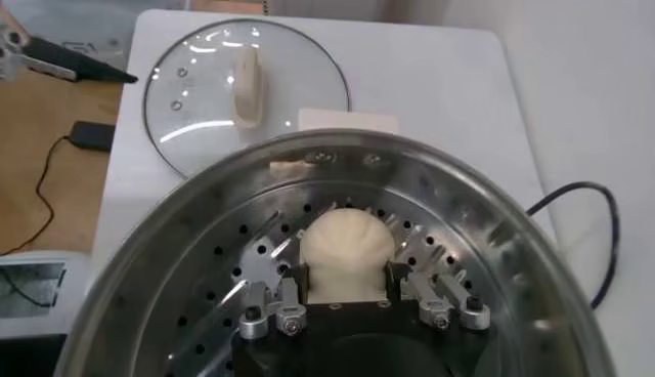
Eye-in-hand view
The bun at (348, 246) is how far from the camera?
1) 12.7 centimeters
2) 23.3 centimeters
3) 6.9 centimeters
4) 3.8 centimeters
2
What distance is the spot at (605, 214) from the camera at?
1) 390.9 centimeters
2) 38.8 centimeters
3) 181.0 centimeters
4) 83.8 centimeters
2
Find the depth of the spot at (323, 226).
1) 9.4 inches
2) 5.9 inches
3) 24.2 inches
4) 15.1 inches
1
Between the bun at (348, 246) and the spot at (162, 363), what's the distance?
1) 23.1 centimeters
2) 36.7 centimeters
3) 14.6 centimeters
3
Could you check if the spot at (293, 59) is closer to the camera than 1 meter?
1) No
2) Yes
2
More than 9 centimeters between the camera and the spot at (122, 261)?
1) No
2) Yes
2
